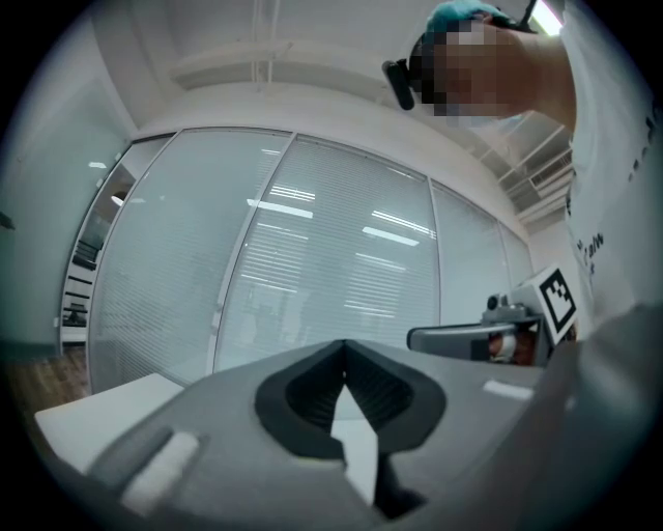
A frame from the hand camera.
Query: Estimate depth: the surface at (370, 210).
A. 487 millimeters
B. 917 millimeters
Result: B. 917 millimeters
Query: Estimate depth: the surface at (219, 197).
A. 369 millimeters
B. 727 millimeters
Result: B. 727 millimeters
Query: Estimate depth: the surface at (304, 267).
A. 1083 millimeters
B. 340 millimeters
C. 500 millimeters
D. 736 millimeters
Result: D. 736 millimeters
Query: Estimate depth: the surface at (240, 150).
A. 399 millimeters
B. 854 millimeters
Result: B. 854 millimeters
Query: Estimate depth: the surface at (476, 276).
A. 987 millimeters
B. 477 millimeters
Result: A. 987 millimeters
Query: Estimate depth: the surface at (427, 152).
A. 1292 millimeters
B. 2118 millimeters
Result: A. 1292 millimeters
